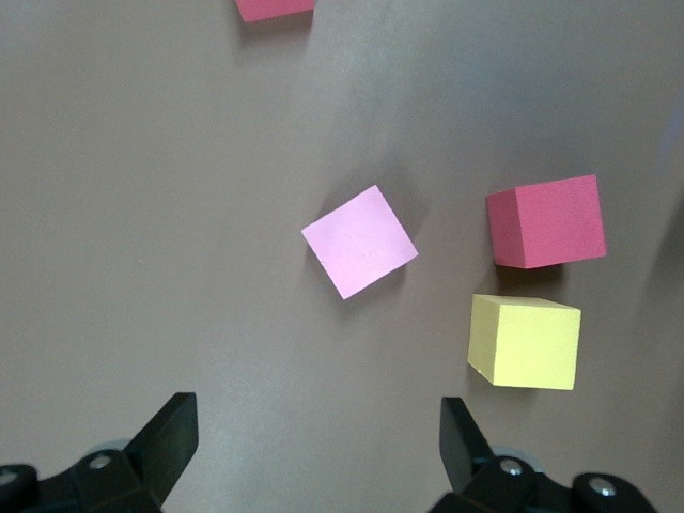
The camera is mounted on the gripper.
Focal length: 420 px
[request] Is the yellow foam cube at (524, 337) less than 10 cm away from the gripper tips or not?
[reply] Nope
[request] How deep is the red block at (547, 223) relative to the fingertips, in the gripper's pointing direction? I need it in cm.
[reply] 14 cm in the pointing direction.
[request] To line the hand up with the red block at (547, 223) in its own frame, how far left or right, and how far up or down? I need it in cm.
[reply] Move 16 cm right and 8 cm up.
